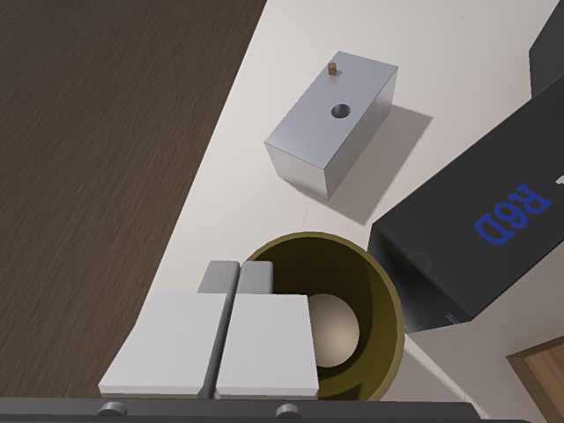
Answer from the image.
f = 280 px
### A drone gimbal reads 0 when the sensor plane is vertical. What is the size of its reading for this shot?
Roughly 62°

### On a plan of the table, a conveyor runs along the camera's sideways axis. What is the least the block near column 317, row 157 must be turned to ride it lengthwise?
Roughly 54°

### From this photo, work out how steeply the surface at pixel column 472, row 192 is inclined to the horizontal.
Roughly 0°

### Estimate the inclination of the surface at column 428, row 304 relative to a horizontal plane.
Roughly 90°

